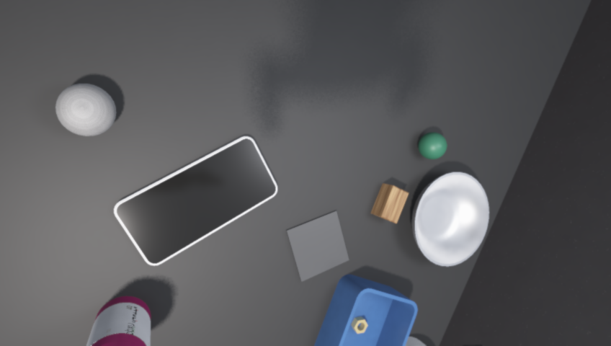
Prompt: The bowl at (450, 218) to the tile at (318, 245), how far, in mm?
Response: 192 millimetres

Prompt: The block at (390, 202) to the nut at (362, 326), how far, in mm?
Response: 156 millimetres

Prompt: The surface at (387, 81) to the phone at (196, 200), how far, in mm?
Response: 256 millimetres

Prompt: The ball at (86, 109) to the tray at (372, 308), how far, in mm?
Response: 373 millimetres

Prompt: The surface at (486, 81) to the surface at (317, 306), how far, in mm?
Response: 366 millimetres

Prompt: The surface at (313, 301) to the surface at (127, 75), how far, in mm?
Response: 305 millimetres

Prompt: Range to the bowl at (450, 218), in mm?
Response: 484 millimetres

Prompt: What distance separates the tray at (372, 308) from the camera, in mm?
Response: 452 millimetres

